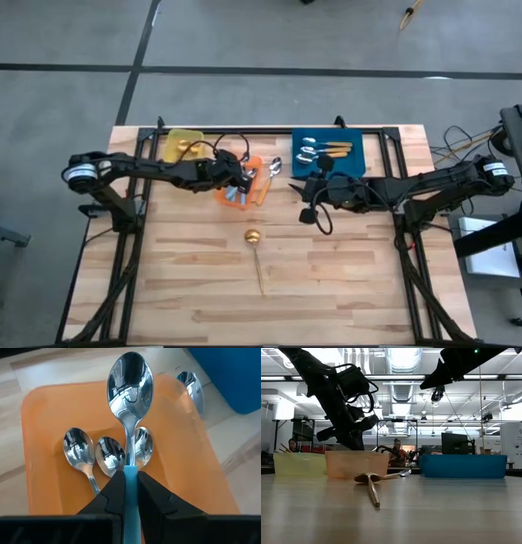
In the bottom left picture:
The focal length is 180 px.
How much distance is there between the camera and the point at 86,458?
15.7 cm

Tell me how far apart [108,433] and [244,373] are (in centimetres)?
16.8

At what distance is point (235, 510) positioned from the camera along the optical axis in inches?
7.64

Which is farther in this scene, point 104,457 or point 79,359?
point 79,359

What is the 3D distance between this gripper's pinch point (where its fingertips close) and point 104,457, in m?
0.057

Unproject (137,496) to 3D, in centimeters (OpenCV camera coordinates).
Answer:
(0.4, 2.6, 9.1)

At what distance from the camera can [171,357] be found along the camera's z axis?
0.832ft

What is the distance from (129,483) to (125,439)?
3.82 inches

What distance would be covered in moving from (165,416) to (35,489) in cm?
14.2

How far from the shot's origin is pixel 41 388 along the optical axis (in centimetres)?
11.6

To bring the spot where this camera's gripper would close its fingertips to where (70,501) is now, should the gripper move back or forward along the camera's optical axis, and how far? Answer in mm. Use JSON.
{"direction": "forward", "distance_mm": 44}

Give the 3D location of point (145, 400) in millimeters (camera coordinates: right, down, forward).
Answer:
(8, -27, 107)

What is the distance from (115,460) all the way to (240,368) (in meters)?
0.178

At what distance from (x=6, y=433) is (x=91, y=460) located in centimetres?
9.0

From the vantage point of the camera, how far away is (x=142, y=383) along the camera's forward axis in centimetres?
10.6

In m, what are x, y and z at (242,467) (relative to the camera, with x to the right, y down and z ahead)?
(0.130, 0.025, 0.216)

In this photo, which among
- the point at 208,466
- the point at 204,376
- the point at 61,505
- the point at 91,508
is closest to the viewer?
the point at 91,508

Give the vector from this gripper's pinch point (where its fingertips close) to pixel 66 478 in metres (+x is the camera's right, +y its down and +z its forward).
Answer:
(-0.060, 0.010, 0.050)

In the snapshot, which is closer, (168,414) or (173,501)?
(173,501)

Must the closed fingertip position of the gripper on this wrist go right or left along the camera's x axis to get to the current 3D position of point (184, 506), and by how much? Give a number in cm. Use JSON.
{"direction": "right", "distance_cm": 2.0}

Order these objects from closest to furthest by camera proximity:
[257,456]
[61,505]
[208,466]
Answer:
[61,505] → [208,466] → [257,456]

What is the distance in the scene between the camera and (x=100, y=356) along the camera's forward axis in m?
0.224

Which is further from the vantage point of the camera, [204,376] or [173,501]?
[204,376]

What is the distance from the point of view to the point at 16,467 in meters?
0.155

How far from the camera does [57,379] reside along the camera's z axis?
19.7 centimetres

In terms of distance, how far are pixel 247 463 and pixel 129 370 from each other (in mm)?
191

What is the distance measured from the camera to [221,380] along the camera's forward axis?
23.9 centimetres
